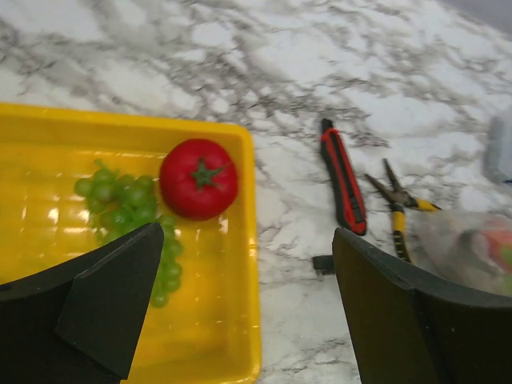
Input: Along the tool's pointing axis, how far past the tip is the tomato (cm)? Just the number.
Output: 12.2
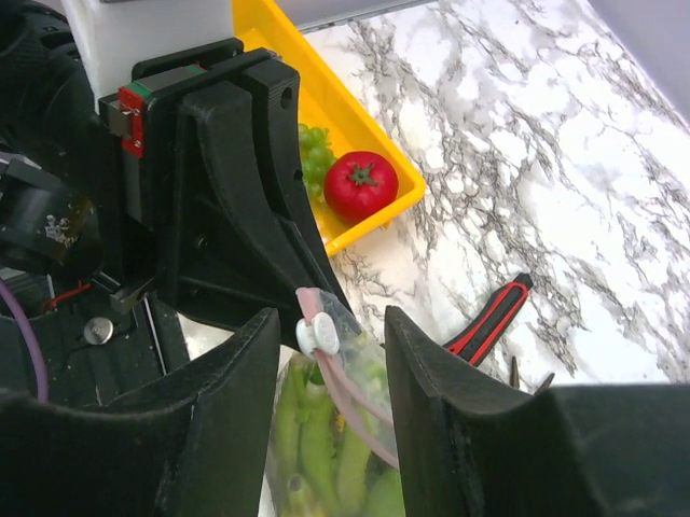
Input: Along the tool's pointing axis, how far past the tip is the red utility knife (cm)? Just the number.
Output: 14.0
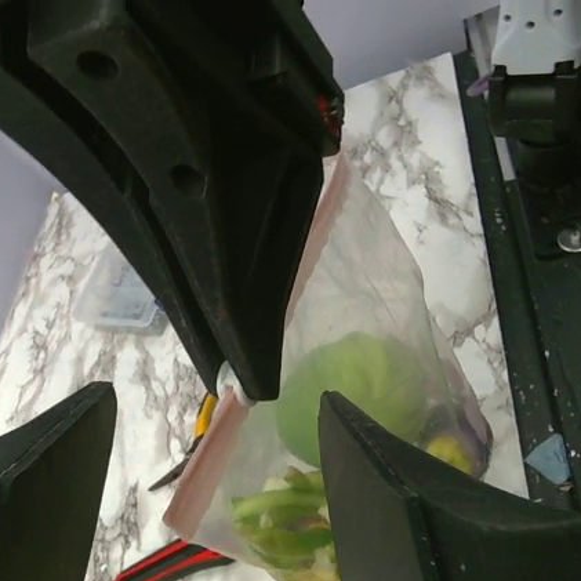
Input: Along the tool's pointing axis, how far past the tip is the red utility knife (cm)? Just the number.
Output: 8.1
